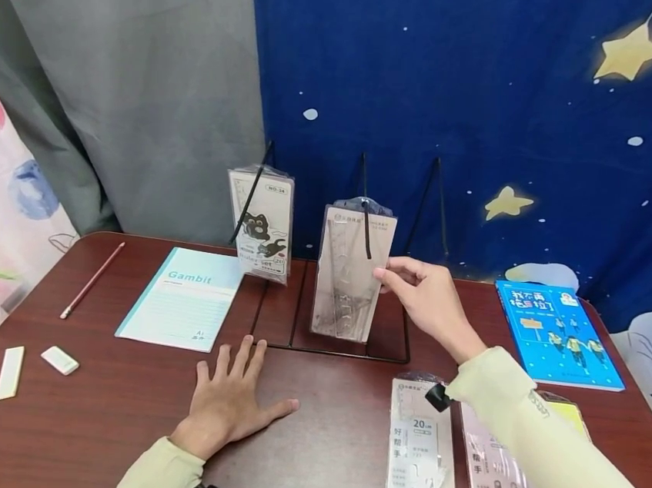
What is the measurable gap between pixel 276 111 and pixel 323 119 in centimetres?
6.3

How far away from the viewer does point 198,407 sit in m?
0.415

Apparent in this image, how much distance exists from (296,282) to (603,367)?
532mm

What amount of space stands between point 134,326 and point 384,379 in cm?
38.5

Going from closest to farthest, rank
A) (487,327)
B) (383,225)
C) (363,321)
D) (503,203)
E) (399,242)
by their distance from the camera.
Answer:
1. (383,225)
2. (363,321)
3. (503,203)
4. (399,242)
5. (487,327)

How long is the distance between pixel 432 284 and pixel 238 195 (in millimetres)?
276

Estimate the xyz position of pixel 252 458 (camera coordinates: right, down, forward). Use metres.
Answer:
(-0.089, 0.292, 0.444)

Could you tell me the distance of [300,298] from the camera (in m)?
0.641

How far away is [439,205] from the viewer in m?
0.580

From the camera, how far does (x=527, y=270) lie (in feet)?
2.275

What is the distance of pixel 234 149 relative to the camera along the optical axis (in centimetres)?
53.9

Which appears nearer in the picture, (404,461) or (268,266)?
(404,461)

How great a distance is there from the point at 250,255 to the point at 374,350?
0.844 ft

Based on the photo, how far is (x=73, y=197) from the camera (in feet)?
2.207

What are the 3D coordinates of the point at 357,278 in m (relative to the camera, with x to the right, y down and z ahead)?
(0.041, 0.049, 0.468)

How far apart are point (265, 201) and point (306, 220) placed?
4.82 inches

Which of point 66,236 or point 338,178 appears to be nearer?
point 338,178

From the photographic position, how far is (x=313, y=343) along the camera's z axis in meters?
0.574

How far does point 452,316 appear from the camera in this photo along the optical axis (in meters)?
0.399

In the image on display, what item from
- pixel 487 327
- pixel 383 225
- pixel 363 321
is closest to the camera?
pixel 383 225

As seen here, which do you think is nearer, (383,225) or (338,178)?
(383,225)

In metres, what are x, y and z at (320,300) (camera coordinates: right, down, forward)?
(-0.007, 0.087, 0.502)

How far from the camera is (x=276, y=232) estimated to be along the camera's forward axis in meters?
0.517
